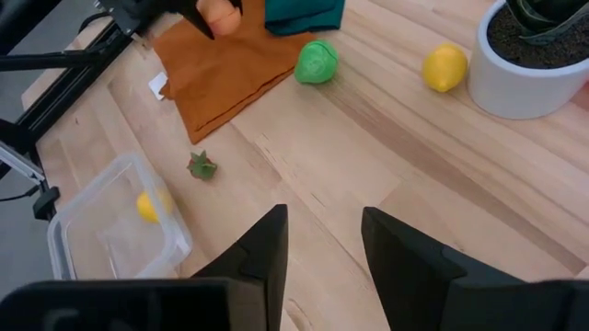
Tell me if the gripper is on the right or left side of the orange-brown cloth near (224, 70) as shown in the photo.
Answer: Right
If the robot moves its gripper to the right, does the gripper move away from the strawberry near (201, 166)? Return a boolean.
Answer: True
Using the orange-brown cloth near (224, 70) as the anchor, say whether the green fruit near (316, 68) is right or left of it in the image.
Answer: Right
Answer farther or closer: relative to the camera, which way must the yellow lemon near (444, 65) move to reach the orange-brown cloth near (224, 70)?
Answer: Farther
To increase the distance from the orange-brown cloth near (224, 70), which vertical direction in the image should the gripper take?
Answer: Down
